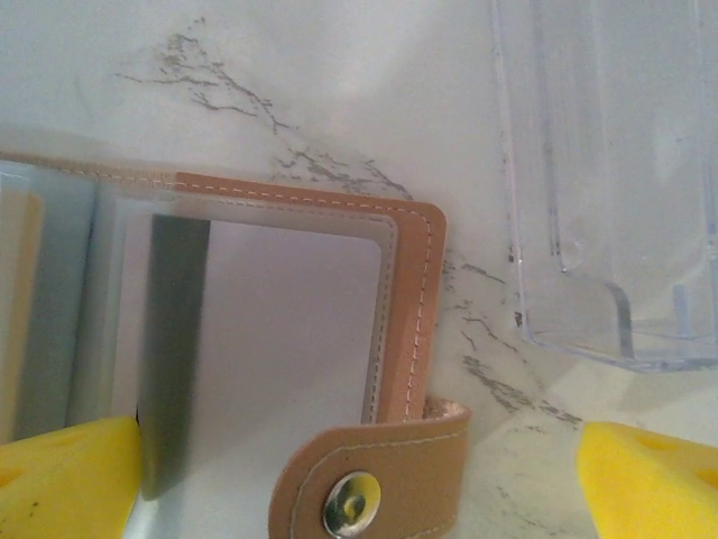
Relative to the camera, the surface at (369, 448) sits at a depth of 7.6 cm.
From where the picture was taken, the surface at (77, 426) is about 8.5 cm away.
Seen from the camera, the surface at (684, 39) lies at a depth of 9.7 cm.
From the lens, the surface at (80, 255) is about 9.1 cm away.
